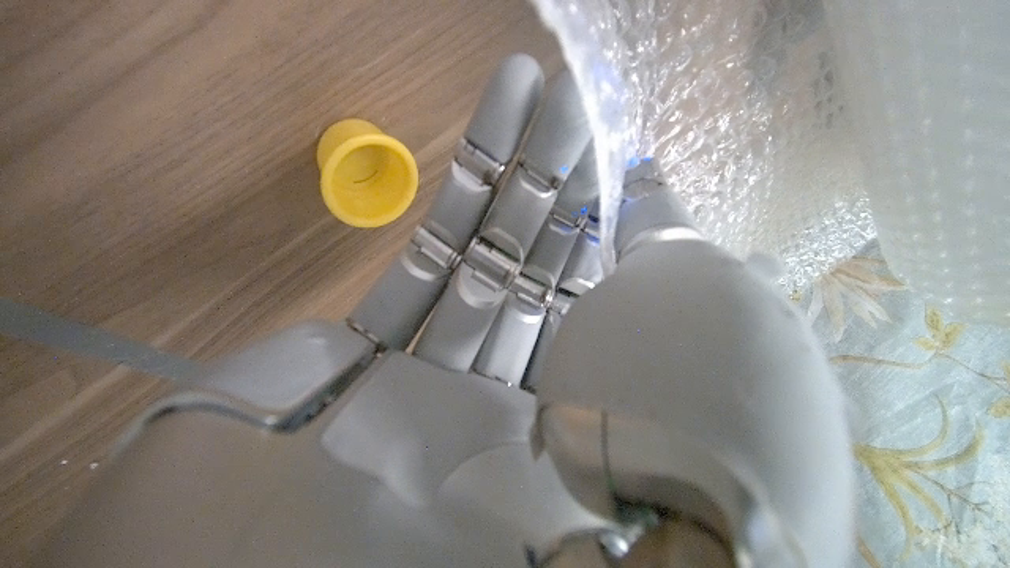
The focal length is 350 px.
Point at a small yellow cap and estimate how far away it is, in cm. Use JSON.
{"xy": [366, 163], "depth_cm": 22.7}
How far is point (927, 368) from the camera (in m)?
0.388
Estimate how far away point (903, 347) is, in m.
0.400
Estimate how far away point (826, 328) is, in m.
0.434
